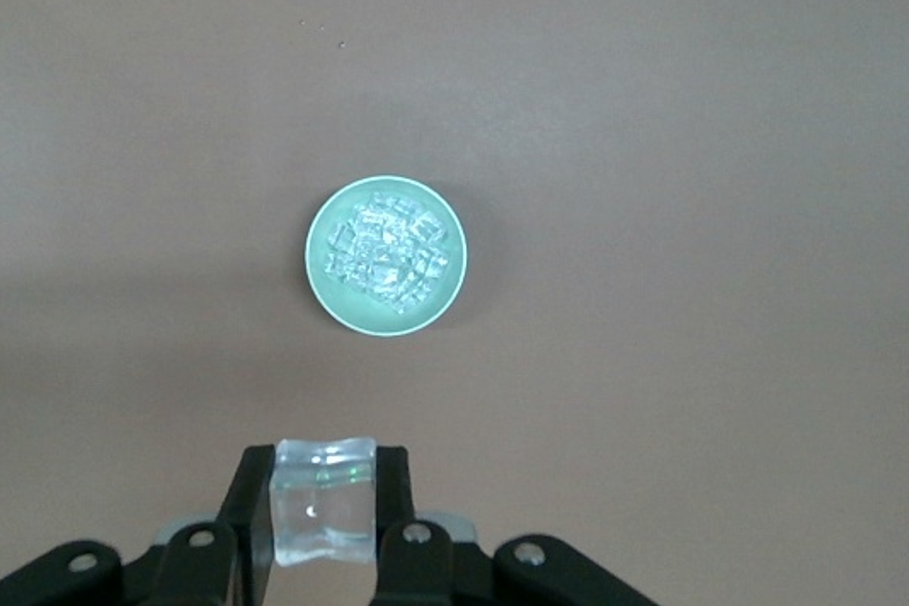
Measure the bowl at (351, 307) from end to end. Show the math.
Actual span ≈ 13.8 cm
Edge pixels: (329, 312), (444, 198)
Span in pixels = √((444 − 329)² + (312 − 198)²) = 162 px
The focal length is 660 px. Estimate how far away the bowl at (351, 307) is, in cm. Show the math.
Depth = focal length × actual span ÷ span in pixels = 660 × 13.8 ÷ 162 = 56.2 cm
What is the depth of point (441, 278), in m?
0.567
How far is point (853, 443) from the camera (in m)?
0.607
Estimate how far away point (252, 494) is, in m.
0.136
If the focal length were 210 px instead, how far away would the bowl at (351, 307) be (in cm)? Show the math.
Depth = focal length × actual span ÷ span in pixels = 210 × 13.8 ÷ 162 = 17.9 cm
